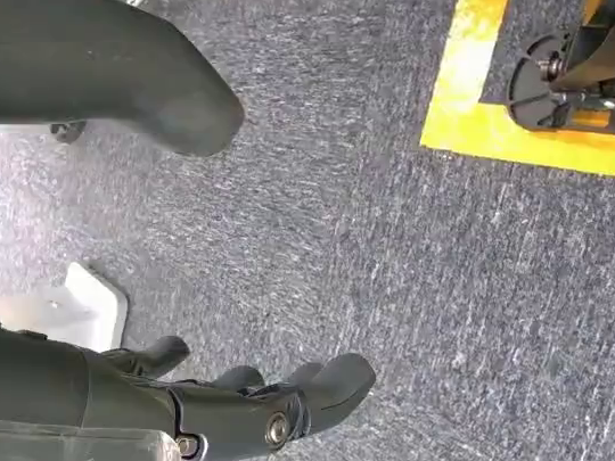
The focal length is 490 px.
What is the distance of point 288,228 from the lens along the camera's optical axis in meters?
0.769

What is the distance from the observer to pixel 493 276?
57.8cm

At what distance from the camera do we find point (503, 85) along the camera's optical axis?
58.3cm

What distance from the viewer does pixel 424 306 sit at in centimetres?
62.6

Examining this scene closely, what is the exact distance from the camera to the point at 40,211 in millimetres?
1342

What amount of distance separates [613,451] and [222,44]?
792mm

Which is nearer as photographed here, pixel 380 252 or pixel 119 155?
pixel 380 252

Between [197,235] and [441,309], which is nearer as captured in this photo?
[441,309]

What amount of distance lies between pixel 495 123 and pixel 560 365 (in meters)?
0.267

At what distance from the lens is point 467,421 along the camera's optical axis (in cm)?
58.7

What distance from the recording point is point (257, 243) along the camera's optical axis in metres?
0.807

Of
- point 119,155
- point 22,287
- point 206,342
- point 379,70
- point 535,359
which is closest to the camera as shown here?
point 535,359

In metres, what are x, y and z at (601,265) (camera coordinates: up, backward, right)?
(-0.035, -0.516, 0.281)

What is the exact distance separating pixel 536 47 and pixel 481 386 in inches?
14.63

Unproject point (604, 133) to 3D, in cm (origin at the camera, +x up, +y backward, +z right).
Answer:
(9.0, -50.2, 27.3)

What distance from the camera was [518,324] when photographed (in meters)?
0.559

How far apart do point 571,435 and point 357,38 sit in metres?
0.543

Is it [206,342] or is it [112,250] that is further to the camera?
[112,250]

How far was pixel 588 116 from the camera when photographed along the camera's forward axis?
518mm

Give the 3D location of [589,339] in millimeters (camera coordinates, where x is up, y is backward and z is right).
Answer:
(-108, -519, 273)

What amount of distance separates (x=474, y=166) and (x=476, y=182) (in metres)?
0.019

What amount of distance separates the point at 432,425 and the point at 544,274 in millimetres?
221

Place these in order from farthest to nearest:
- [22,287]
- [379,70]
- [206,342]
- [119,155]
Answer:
[22,287], [119,155], [206,342], [379,70]
